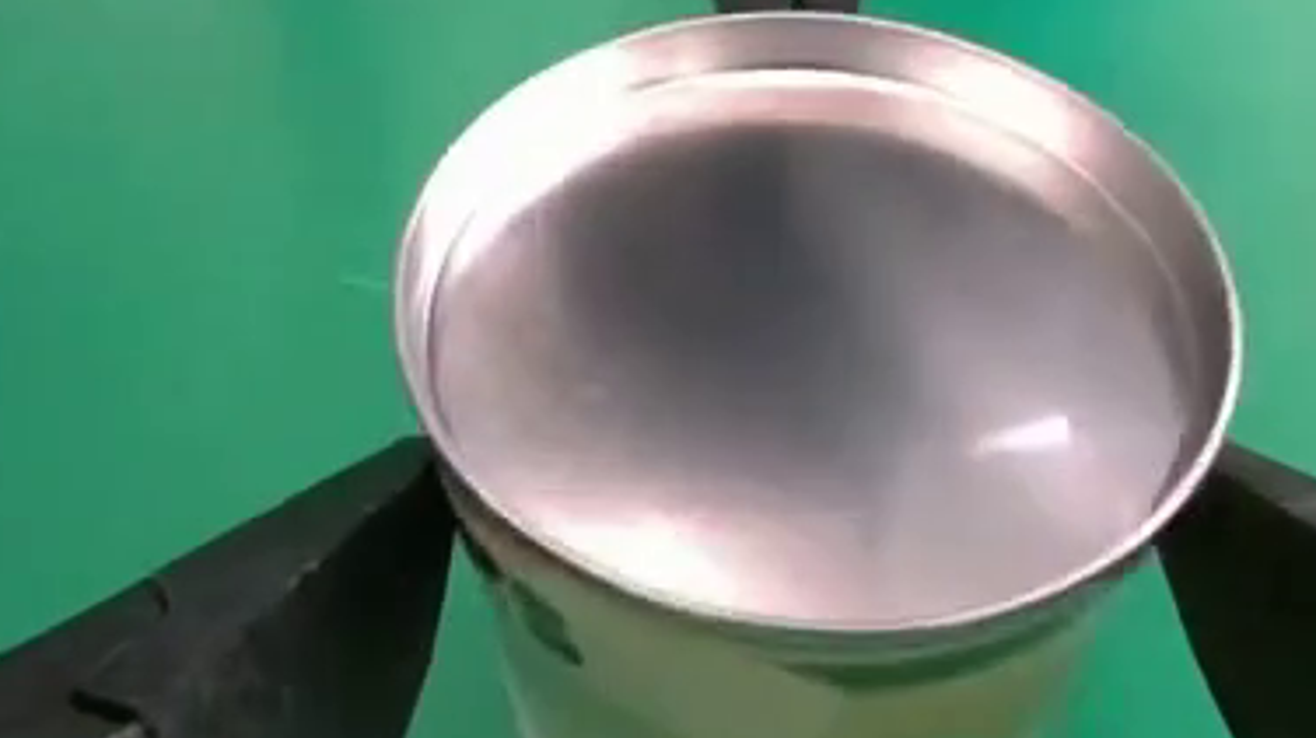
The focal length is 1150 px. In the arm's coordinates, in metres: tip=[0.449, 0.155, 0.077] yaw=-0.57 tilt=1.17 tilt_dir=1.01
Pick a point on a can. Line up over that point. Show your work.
Can: pixel (803, 725)
Where the gripper would land: (835, 500)
Offset right in the image ≈ -0.004 m
Offset up in the image ≈ -0.027 m
Image right, in the arm's axes = (cos(yaw), sin(yaw)) = (cos(-0.57), sin(-0.57)) = (0.842, -0.540)
Image up, in the arm's axes = (-sin(yaw), cos(yaw)) = (0.540, 0.842)
Move = offset right · image right + offset up · image up = -0.004 · (0.842, -0.540) + (-0.027) · (0.540, 0.842) = (-0.018, -0.021) m
Target = tip + move = (0.449, 0.155) + (-0.018, -0.021) = (0.431, 0.134) m
Length of the move = √((-0.018)² + (-0.021)²) = 0.028 m
Lined up already (within 0.02 m)? 0.028 ≥ 0.02, so no
